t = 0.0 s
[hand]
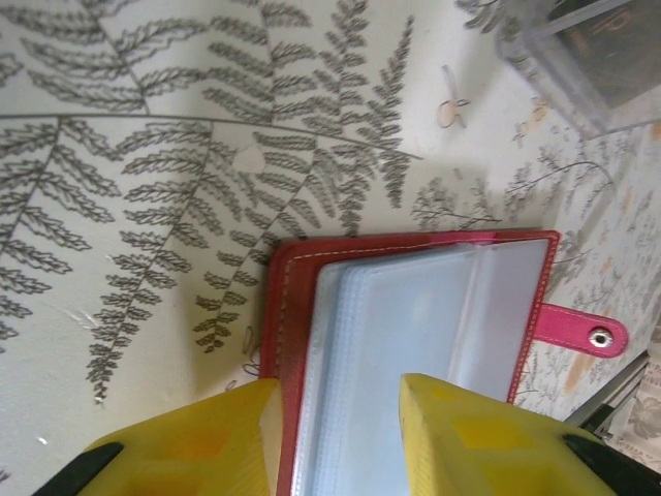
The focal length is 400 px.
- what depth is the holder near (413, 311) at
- Approximately 0.117 m
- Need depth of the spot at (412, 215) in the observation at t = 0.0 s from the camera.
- Approximately 0.124 m
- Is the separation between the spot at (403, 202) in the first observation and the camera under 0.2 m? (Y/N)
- Y
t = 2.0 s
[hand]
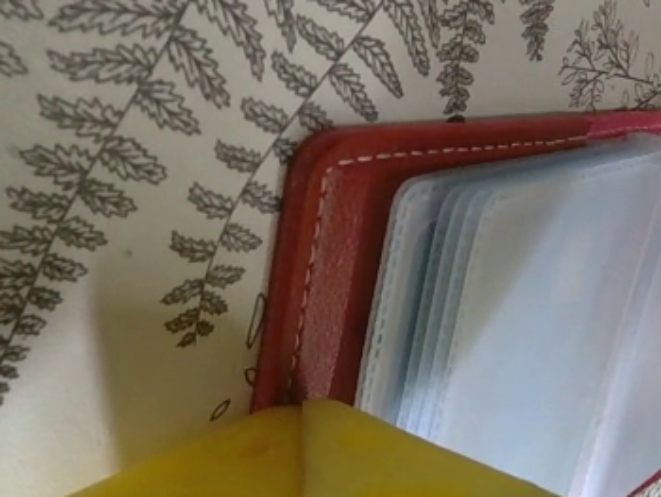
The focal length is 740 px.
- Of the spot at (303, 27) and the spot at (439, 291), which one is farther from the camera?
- The spot at (439, 291)
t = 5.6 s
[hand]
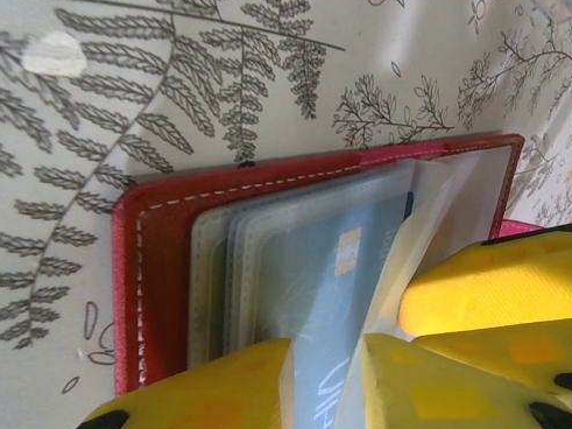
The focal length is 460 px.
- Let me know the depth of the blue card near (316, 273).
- Approximately 0.098 m
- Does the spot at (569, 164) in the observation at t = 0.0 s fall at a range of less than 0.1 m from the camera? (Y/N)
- N
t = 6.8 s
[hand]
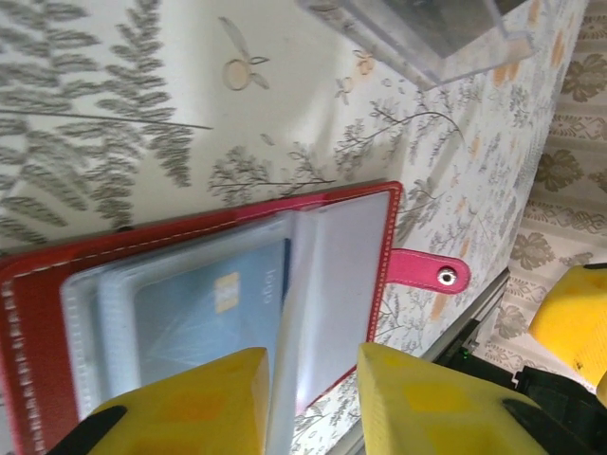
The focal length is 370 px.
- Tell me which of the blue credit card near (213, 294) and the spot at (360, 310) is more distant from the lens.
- The spot at (360, 310)
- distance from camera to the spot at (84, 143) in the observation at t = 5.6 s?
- Approximately 0.066 m
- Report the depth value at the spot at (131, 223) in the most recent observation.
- Approximately 0.087 m
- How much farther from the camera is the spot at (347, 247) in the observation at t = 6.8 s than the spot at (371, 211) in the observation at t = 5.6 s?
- 0.050 m
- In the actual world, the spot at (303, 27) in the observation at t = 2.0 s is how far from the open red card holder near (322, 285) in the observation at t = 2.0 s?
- Approximately 0.030 m
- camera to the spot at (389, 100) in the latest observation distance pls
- Approximately 0.164 m
